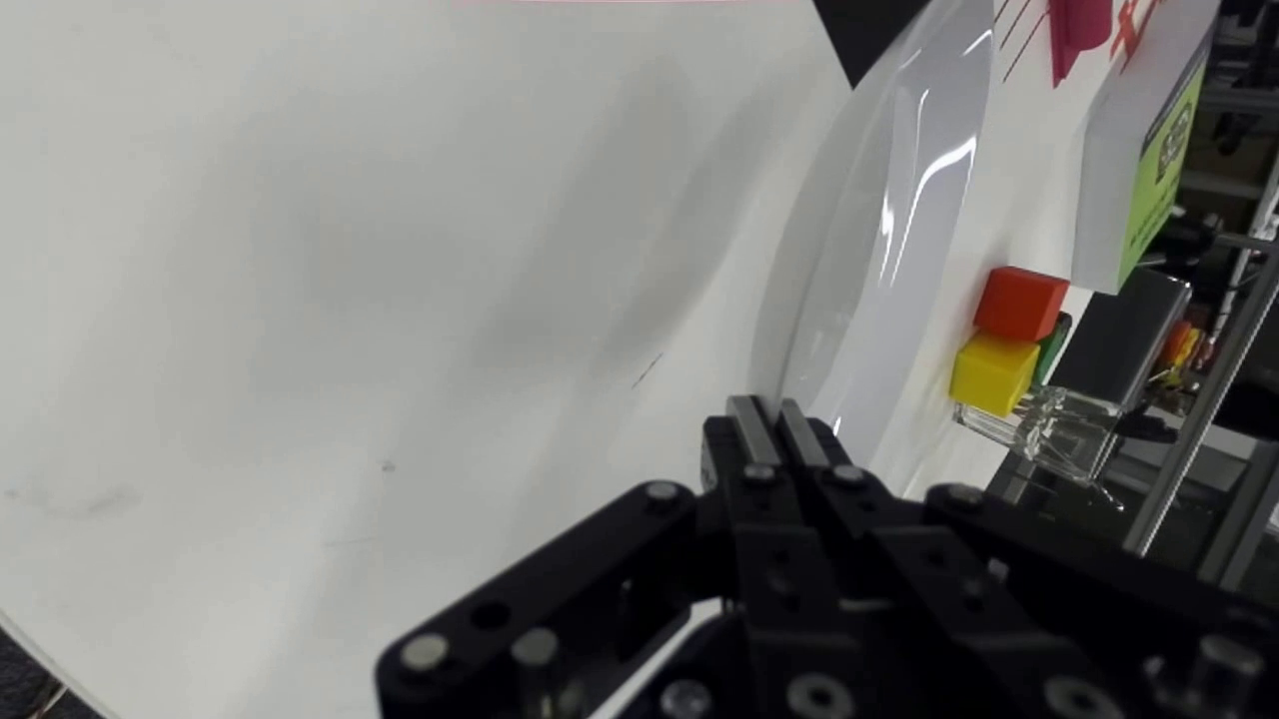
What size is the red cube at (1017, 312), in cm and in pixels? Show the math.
Actual size ≈ 5.7 cm
Endpoints: (1009, 339), (1031, 271)
Size in the image = √((1031 − 1009)² + (339 − 271)²) = 71 px
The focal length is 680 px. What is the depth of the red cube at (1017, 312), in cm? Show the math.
Depth = focal length × actual size ÷ size in the image = 680 × 5.7 ÷ 71 = 54.6 cm
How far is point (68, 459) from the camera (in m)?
0.152
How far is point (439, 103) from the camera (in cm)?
18.1
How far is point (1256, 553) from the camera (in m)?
2.529
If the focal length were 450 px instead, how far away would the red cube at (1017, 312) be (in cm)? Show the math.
Depth = focal length × actual size ÷ size in the image = 450 × 5.7 ÷ 71 = 36.1 cm
